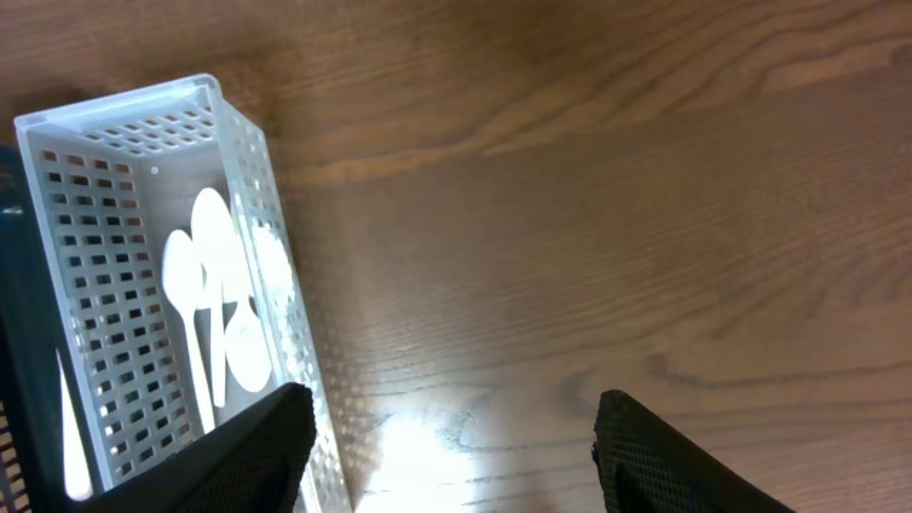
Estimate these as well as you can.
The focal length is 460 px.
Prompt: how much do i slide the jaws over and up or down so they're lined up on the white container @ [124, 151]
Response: 24.1 centimeters left; 0.0 centimeters up

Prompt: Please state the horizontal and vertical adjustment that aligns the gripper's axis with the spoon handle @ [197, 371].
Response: 19.9 centimeters left; 16.0 centimeters down

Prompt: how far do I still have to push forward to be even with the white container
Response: 26.2 centimeters

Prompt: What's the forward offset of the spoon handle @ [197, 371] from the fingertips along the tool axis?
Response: 21.4 centimeters

